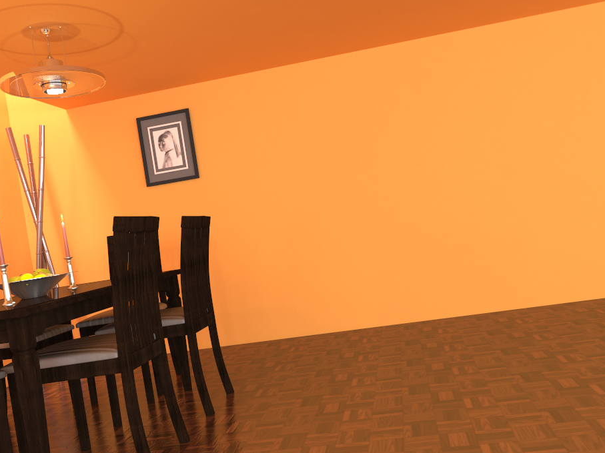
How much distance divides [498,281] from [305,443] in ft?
6.88

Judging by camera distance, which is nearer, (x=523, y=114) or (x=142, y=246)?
(x=142, y=246)

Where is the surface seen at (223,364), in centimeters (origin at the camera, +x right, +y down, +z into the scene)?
(-35, 62, 263)

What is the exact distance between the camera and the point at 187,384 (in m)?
2.79

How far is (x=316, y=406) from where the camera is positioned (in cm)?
225

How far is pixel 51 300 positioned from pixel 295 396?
42.0 inches

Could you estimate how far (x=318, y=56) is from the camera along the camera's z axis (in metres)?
3.67

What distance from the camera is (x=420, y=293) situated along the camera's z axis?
3641 mm

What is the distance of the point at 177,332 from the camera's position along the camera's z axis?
2.37 m

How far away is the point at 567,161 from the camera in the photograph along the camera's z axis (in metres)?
3.49

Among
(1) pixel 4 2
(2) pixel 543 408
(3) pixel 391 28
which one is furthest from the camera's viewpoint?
(3) pixel 391 28

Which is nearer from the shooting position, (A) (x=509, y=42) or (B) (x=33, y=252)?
(A) (x=509, y=42)

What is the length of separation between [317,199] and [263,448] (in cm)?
206

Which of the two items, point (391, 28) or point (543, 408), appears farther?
point (391, 28)

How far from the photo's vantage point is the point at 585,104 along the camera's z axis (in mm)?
3473

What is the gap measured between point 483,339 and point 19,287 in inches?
82.3

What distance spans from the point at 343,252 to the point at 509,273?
101cm

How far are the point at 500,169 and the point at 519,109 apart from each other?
371 millimetres

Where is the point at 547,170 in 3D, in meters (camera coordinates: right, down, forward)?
(1.45, -0.33, 3.51)

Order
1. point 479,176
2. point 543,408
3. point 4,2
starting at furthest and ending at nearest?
point 479,176, point 4,2, point 543,408

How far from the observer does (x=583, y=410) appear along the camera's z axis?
179cm

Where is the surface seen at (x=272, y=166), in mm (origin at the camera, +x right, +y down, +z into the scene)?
(-191, -384, 3771)

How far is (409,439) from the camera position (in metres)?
1.77
